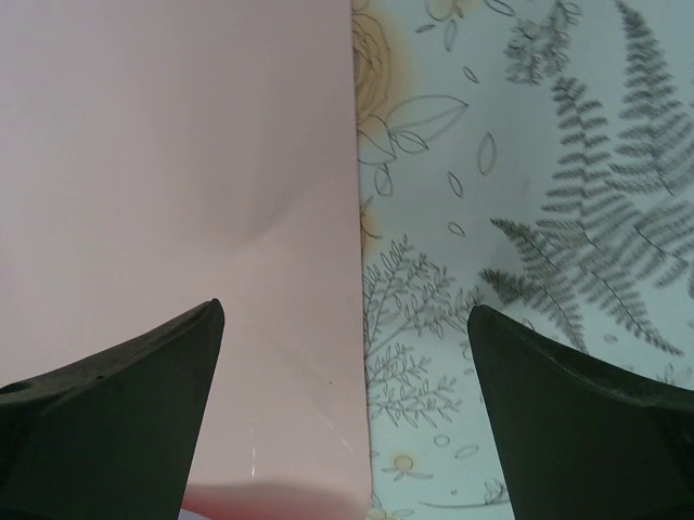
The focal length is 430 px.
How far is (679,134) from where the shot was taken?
0.121m

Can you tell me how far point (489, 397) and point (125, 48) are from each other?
0.171 m

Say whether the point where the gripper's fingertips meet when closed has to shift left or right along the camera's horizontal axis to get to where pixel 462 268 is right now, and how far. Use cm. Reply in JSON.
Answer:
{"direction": "right", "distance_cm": 4.2}

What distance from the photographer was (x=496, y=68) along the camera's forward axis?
0.416 ft

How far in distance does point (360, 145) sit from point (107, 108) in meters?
0.100

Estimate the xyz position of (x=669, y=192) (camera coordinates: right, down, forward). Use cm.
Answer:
(9.6, -2.0, 12.7)

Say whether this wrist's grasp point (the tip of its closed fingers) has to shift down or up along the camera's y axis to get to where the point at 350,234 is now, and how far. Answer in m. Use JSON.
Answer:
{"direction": "up", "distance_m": 0.028}

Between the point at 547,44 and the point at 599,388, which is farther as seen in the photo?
the point at 547,44

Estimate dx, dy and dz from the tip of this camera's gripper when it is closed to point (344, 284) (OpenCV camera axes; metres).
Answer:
(0.000, -0.009, 0.015)

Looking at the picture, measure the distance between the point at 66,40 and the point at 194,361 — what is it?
5.12 inches

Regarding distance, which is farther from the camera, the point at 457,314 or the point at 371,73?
the point at 457,314

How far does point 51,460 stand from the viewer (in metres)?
0.065

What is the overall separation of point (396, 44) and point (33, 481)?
0.443 feet

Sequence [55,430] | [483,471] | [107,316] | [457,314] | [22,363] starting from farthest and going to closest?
[22,363] → [107,316] → [483,471] → [457,314] → [55,430]

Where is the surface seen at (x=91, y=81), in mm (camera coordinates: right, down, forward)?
(-97, -67, 160)

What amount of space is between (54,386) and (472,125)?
0.126 m

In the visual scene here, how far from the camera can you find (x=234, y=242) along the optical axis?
16.9 cm

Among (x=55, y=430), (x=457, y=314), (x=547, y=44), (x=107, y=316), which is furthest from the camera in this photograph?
(x=107, y=316)

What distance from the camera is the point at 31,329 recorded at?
0.709ft

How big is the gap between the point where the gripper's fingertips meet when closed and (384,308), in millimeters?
21

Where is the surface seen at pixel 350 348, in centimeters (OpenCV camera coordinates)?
(0.1, 3.7, 17.3)

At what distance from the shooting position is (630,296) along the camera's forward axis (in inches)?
5.52

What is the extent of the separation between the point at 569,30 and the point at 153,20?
134 mm

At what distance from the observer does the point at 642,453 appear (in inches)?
2.40

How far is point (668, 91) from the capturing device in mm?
118

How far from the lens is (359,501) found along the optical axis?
20.3 cm

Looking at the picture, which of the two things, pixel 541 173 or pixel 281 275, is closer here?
pixel 541 173
